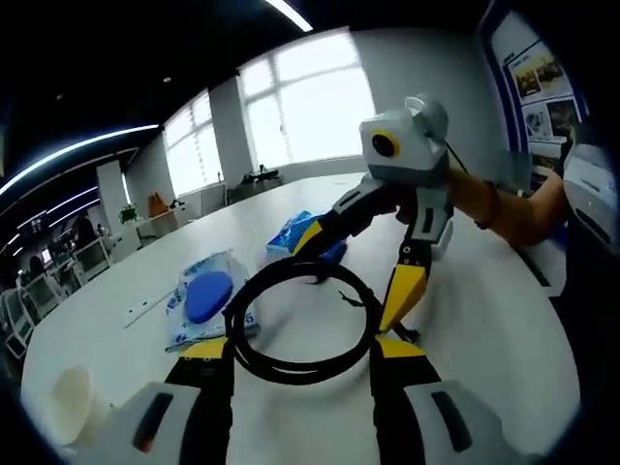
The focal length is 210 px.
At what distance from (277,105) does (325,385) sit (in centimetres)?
280.5

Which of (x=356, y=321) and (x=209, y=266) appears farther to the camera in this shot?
(x=209, y=266)

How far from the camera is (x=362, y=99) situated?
1.719 m

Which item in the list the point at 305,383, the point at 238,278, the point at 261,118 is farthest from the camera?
the point at 261,118

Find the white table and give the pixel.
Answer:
(484,329)

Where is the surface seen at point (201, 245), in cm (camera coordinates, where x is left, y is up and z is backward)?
(30.0, -0.6, -51.6)

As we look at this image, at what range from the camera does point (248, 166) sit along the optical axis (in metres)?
2.660

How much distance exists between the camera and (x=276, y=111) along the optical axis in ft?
7.248

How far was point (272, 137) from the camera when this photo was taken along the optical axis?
238.8 cm

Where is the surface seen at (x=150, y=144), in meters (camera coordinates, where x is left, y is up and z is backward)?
(3.669, 2.296, -3.254)

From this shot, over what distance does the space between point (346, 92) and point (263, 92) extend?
115.9 centimetres

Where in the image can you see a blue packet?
(297,234)

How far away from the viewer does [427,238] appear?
0.127m

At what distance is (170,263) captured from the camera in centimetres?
42.9

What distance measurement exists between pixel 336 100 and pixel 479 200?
228.3cm

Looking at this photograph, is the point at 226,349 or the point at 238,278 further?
the point at 238,278

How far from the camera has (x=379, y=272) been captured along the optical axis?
0.254 m

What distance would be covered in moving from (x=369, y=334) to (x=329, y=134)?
7.697 ft

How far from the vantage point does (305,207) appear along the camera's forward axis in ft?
2.218
